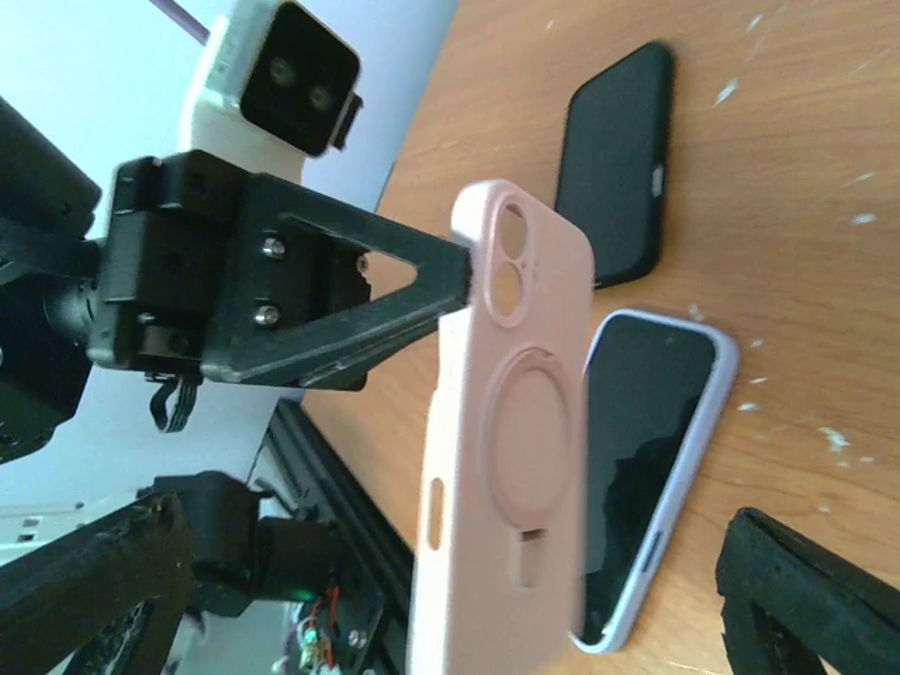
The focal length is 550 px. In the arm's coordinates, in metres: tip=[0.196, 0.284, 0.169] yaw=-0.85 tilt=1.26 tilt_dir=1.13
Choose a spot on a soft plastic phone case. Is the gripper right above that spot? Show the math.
Soft plastic phone case: at (498, 601)
Spot straight below the gripper: (848, 598)
Error right in the image: about -0.051 m
Error up in the image: about -0.003 m
Image right, in the arm's axes = (cos(yaw), sin(yaw)) = (cos(-0.85), sin(-0.85)) = (0.660, -0.751)
Image up, in the arm's axes = (-sin(yaw), cos(yaw)) = (0.751, 0.660)
Move = error right * image right + error up * image up = -0.051 * (0.660, -0.751) + (-0.003) * (0.751, 0.660) = (-0.036, 0.036) m
Goal = tip + move = (0.196, 0.284) + (-0.036, 0.036) = (0.160, 0.320) m
Length of the move = sqrt((-0.036)^2 + 0.036^2) = 0.051 m
Lined up (within 0.02 m)? 0.051 >= 0.02, so no
